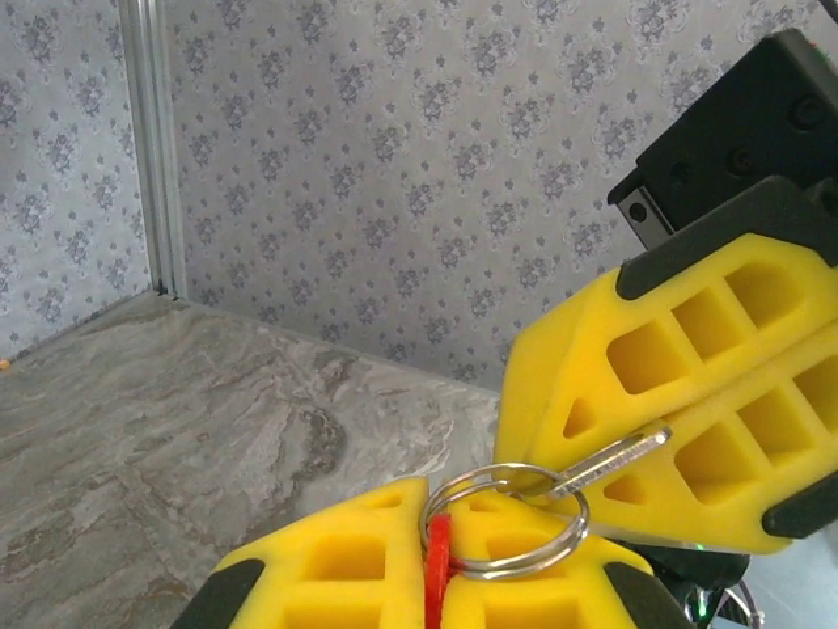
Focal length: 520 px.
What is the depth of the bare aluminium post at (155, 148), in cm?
73.3
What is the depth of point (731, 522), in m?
0.079
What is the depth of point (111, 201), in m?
0.746
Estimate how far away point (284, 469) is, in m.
0.554
